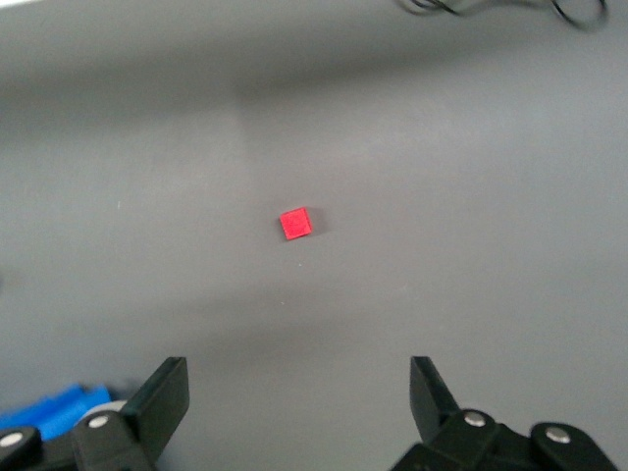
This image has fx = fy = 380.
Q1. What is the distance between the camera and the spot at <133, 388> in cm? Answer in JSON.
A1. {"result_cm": 62.3}

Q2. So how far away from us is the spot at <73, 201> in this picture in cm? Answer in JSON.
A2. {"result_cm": 58.3}

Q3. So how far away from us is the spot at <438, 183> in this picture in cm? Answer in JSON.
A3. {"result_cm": 55.5}

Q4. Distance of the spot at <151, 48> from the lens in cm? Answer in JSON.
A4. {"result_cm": 54.5}

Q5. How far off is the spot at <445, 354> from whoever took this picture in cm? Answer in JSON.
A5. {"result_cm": 59.1}

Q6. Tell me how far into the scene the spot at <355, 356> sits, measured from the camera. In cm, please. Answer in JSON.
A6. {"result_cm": 59.8}

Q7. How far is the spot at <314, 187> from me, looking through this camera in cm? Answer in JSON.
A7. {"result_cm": 56.5}

